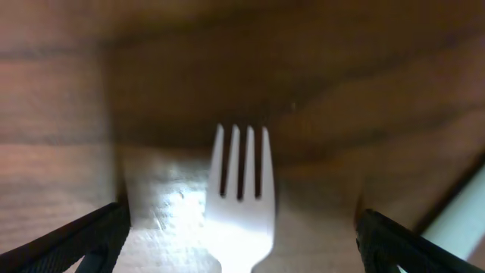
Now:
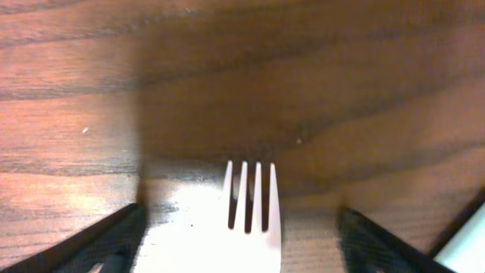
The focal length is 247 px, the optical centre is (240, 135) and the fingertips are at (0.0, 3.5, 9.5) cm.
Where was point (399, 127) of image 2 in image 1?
[396, 89]
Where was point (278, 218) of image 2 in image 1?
[272, 184]
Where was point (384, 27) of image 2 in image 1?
out of view
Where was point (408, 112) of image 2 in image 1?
[405, 73]
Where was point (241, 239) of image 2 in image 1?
[233, 211]
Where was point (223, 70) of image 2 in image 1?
[212, 27]
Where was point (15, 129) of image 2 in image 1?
out of view
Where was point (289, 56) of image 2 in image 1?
[281, 11]
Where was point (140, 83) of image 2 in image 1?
[121, 42]
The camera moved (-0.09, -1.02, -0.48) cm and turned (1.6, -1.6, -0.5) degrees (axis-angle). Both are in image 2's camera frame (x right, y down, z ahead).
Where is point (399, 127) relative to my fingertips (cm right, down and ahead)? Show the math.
Same point in image 1: (396, 89)
Lens distortion: small
With the camera's turn undone = (396, 89) rotated by (-1.6, 1.6, 0.5) degrees = (405, 97)
Shift in y = 97 - 127 = -30 px
Pixels from centre = 97 - 135 = -38 px
Depth = (focal length × move down - pixels from centre × move ahead) / shift = (247 × (-1.02) - (-38) × (-0.48)) / (-30) = (-251.94 - 18.24) / (-30) = -270.18 / (-30) = 9.0 cm
Right of the camera = (x - centre x) × depth / focal length = (399 - 240) × 9.0 / 247 = 5.8 cm
Down from the camera = (y - centre y) × depth / focal length = (127 - 135) × 9.0 / 247 = -0.3 cm
From the fingertips = (right, down, depth) - fingertips = (5.8, -0.3, 9.0) - (0.0, 3.5, 9.5) = (5.8, -3.8, -0.5) cm
Between the fingers? no
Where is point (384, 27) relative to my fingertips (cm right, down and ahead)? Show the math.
Same point in image 1: out of view, so can't triangulate
Depth by eye ≈ 8.0 cm
Right of the camera = (x - centre x) × depth / focal length = (384 - 240) × 8.0 / 247 = 4.7 cm
Down from the camera = (y - centre y) × depth / focal length = (27 - 135) × 8.0 / 247 = -3.5 cm
From the fingertips = (right, down, depth) - fingertips = (4.7, -3.5, 8.0) - (0.0, 3.5, 9.5) = (4.7, -7.0, -1.5) cm
Between the fingers? no
